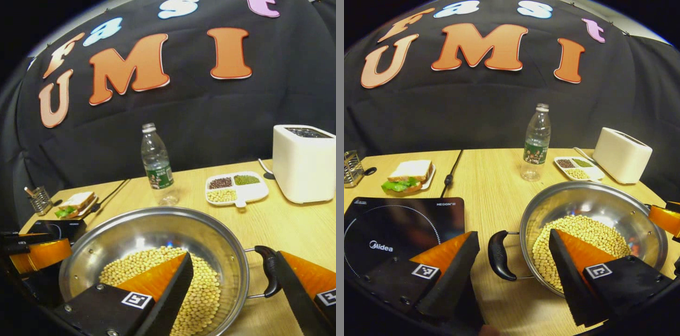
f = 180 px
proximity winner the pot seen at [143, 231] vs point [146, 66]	The pot seen at [143, 231].
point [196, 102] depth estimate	24.1 inches.
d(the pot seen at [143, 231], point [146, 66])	25.0 inches.
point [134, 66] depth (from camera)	22.6 inches.
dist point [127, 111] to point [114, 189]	13.3 inches.
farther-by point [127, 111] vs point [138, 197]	4.8 inches.
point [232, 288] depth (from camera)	5.7 inches.
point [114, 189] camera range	25.2 inches.
